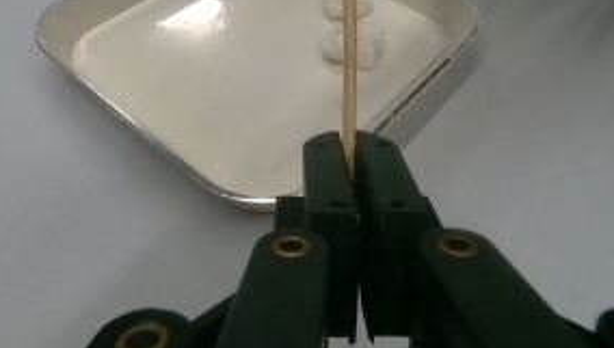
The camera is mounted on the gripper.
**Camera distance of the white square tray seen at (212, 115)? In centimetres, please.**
It's roughly 18.6 cm from the lens.

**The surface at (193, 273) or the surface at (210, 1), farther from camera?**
The surface at (210, 1) is deeper.

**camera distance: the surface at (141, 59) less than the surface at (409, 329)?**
No

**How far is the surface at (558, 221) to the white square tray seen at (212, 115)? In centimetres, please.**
About 13.3 cm apart.

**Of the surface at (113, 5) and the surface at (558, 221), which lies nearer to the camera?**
Going with the surface at (558, 221).

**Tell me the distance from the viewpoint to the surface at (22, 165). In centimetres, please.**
Roughly 17.1 cm.

